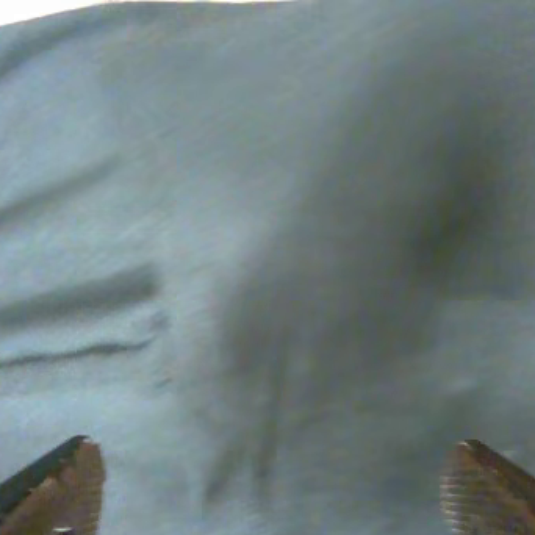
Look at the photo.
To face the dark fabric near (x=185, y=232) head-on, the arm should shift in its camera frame up.
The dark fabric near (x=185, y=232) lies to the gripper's left.
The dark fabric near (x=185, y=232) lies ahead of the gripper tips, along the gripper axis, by 9.4 centimeters.
